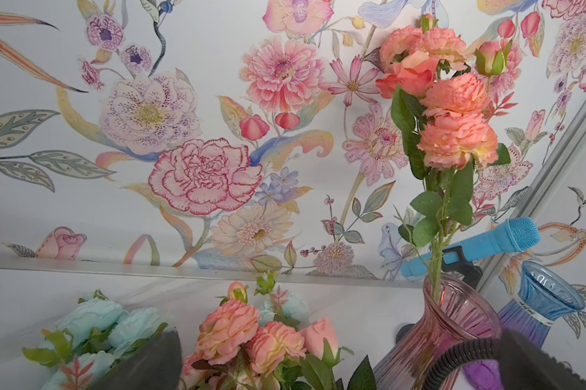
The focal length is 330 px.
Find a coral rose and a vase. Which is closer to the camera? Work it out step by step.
Coral rose: pixel (229, 326), depth ≈ 33.9 cm
Vase: pixel (398, 377), depth ≈ 39.7 cm
Compare the depths: 33.9 < 39.7
Closer: coral rose
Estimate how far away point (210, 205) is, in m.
0.533
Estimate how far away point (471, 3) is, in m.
0.546
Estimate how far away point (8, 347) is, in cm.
34.7
